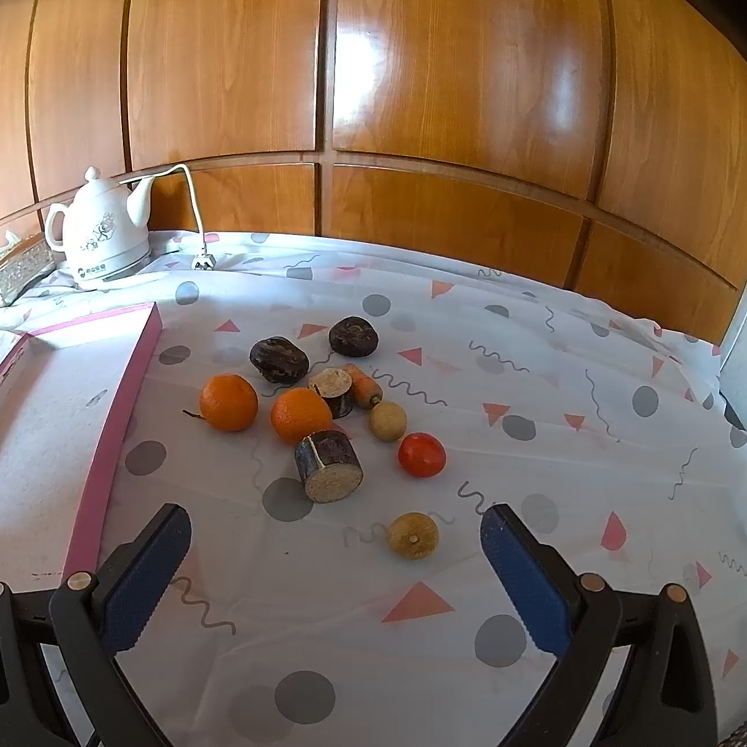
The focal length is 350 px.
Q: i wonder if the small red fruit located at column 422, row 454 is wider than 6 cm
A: No.
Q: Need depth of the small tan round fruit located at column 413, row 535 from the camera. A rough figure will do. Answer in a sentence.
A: I'd estimate 17 cm.
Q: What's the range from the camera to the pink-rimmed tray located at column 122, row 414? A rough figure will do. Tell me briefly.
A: Close to 22 cm.
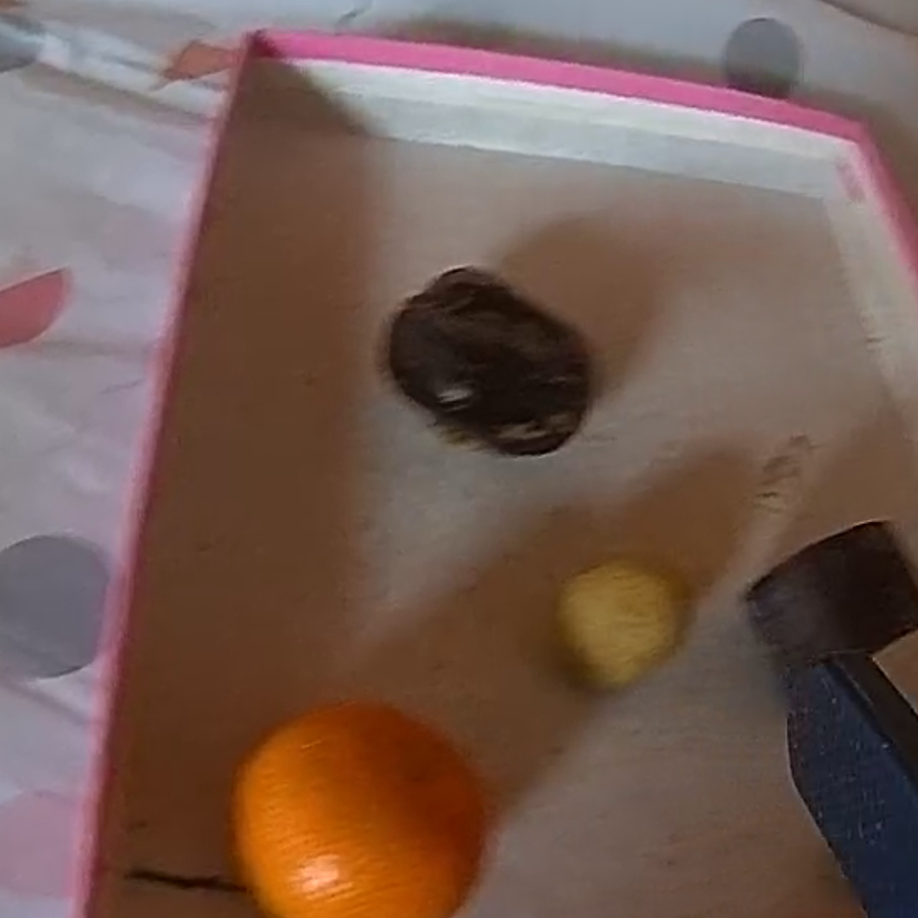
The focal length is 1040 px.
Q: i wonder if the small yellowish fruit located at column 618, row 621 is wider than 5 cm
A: No.
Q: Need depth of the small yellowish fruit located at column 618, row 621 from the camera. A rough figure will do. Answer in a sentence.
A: I'd estimate 18 cm.
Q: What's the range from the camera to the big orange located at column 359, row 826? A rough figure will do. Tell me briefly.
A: Close to 14 cm.
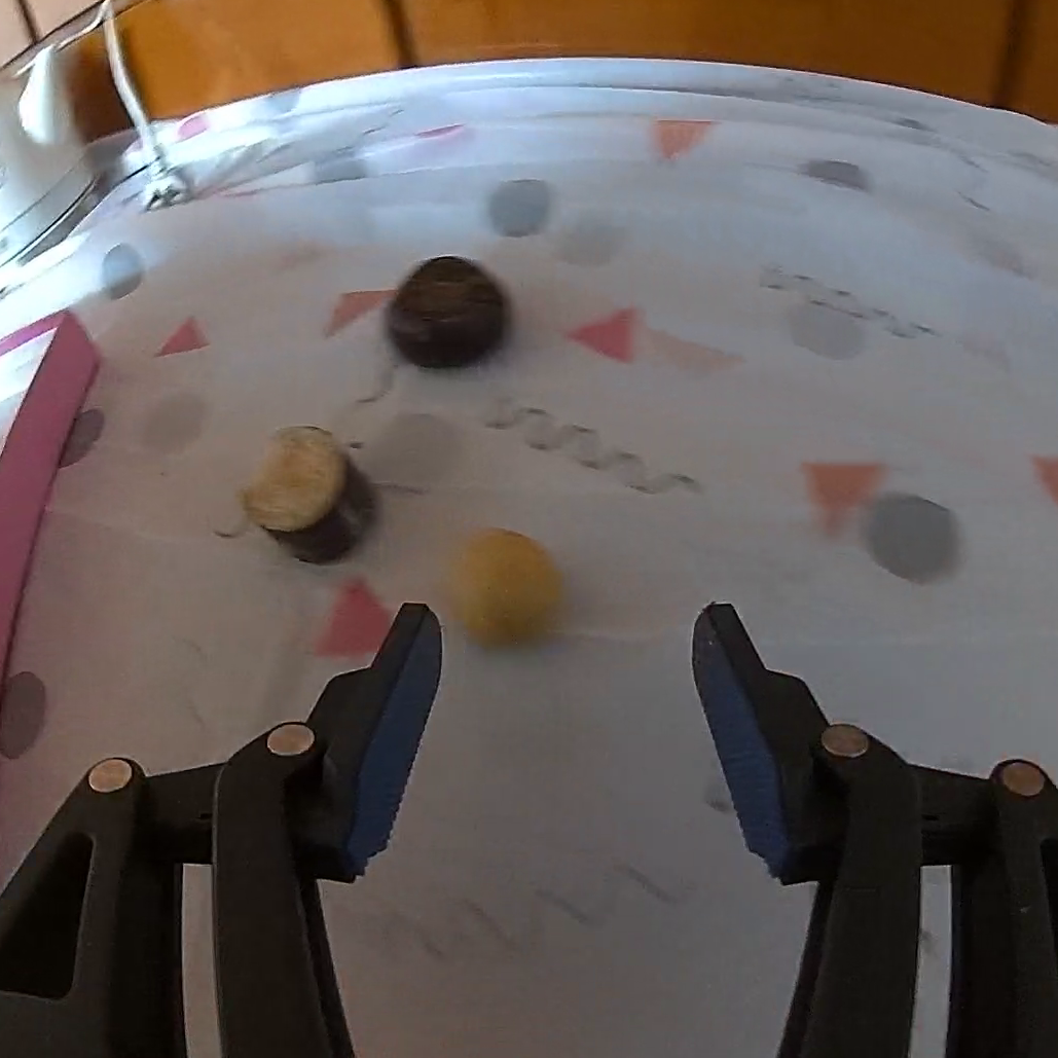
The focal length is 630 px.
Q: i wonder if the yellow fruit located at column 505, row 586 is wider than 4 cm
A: No.
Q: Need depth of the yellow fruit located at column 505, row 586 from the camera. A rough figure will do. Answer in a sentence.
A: I'd estimate 14 cm.
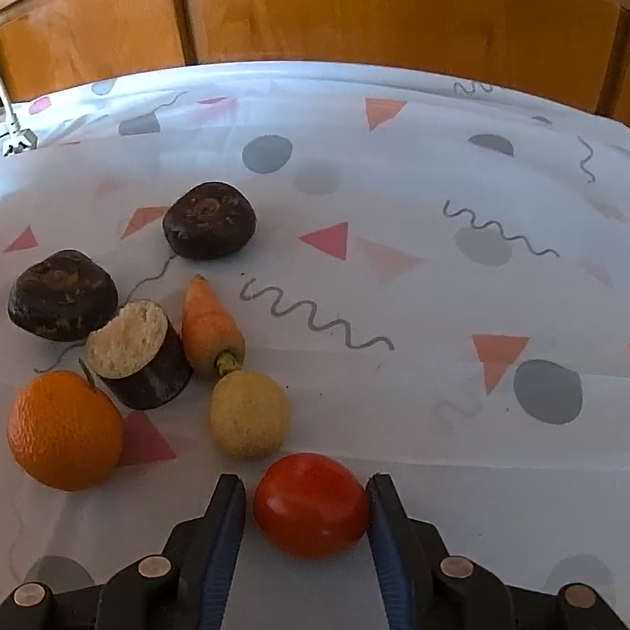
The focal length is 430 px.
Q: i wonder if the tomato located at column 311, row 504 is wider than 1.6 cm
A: Yes.
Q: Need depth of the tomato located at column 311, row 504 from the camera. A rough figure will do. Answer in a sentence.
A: I'd estimate 10 cm.
